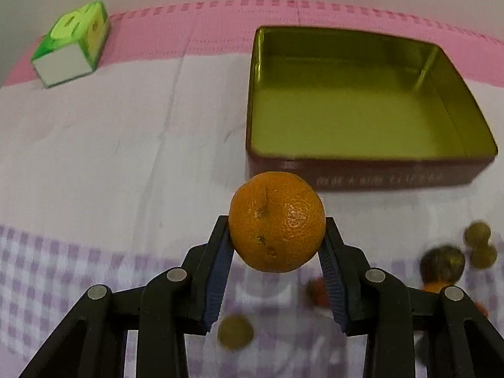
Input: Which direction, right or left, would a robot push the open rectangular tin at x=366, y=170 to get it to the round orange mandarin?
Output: Left.
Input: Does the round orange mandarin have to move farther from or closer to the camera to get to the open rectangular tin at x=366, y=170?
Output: Farther.
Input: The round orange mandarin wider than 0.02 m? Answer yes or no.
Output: Yes.
